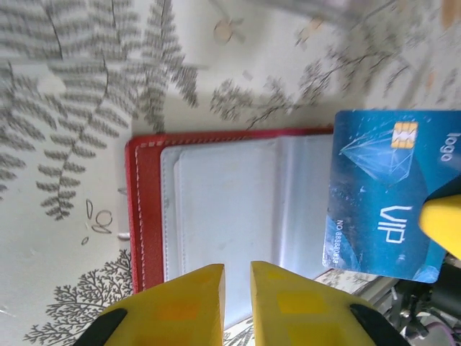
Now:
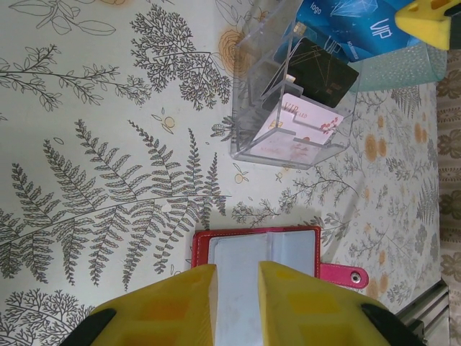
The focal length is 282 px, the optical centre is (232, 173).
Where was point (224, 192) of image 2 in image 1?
[192, 58]
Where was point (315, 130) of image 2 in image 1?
out of view
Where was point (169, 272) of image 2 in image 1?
[85, 216]
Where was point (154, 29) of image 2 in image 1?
out of view
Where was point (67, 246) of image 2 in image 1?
out of view
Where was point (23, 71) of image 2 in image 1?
out of view
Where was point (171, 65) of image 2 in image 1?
out of view
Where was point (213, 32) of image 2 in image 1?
out of view
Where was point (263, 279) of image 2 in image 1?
on the gripper
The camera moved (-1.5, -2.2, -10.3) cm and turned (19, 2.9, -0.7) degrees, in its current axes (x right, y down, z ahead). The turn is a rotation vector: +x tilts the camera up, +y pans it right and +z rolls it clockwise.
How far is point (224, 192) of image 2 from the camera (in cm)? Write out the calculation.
In image 1: (192, 58)
Lens distortion: small
Corrected for the turn = (192, 58) rotated by (-19, -2.9, 0.7) degrees = (181, 156)
Parallax in x = 181 - 224 = -43 px
Pixels from centre = 181 - 232 = -51 px
Depth = (focal length * move right - pixels from centre * move ahead) / parallax = (282 * (-1.5) - (-51) * (-10.3)) / (-43) = (-423 - 525.3) / (-43) = -948.3 / (-43) = 22.1 cm
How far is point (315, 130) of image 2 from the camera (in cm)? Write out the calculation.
In image 1: out of view, so can't triangulate
Estimated depth: about 25.0 cm
